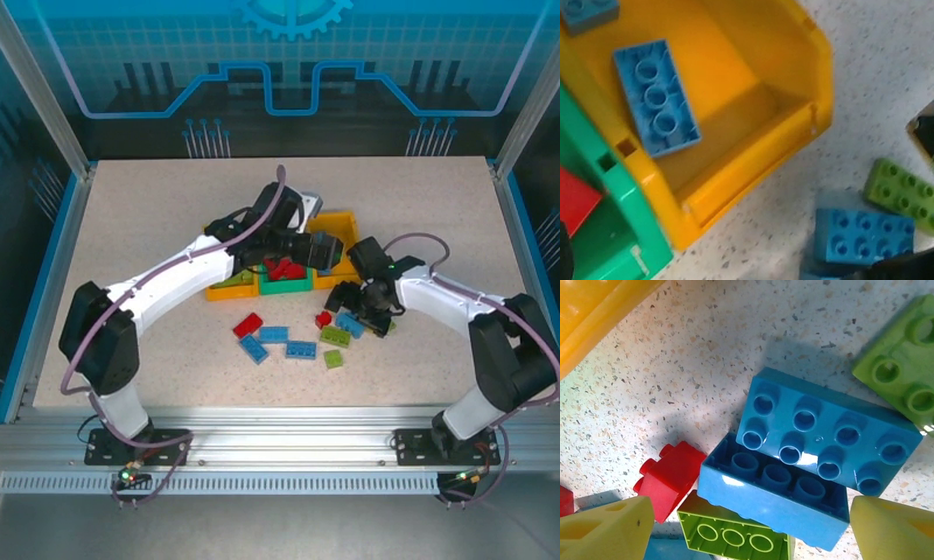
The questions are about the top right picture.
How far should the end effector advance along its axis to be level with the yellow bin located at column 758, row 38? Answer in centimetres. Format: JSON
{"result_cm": 18.9}

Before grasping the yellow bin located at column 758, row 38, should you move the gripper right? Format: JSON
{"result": false}

